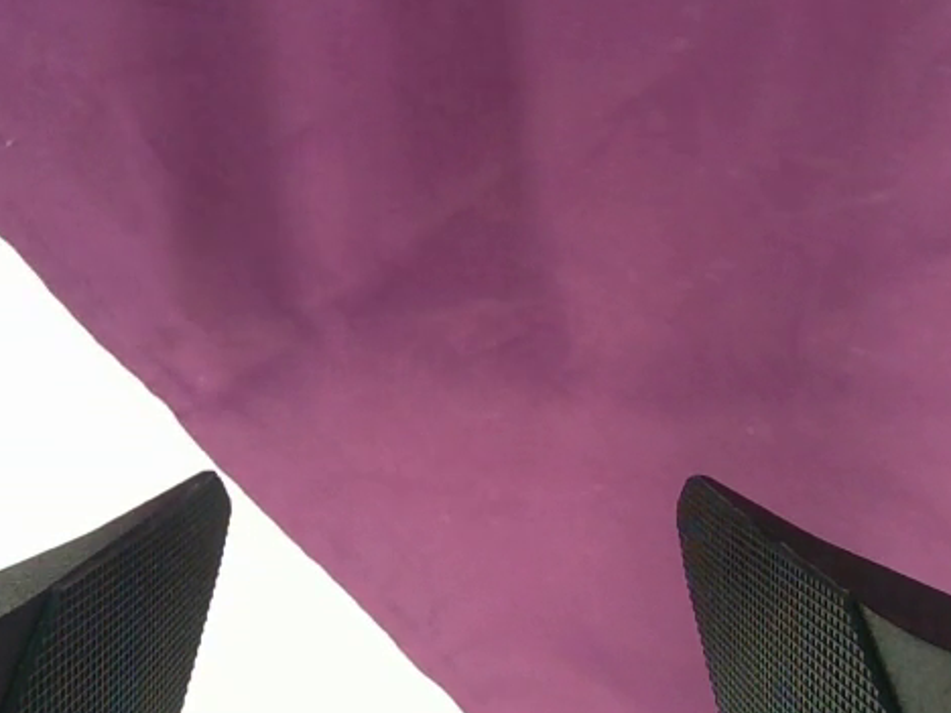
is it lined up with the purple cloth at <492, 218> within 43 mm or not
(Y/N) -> Y
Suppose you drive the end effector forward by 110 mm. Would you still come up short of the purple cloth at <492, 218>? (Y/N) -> N
